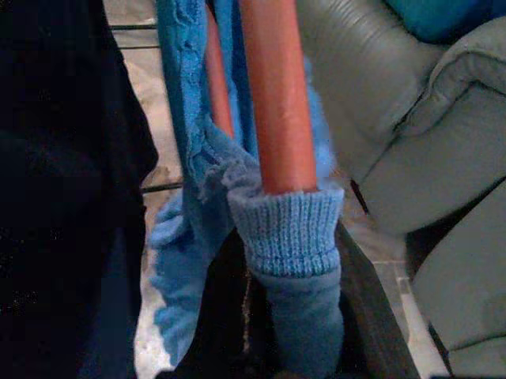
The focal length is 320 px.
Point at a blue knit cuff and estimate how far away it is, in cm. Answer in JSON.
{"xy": [287, 230], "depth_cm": 5.6}
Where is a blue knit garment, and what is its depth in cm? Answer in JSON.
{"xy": [183, 24], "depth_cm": 10.9}
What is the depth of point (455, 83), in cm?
50.1
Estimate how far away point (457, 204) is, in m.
0.568
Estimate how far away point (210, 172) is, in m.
0.103
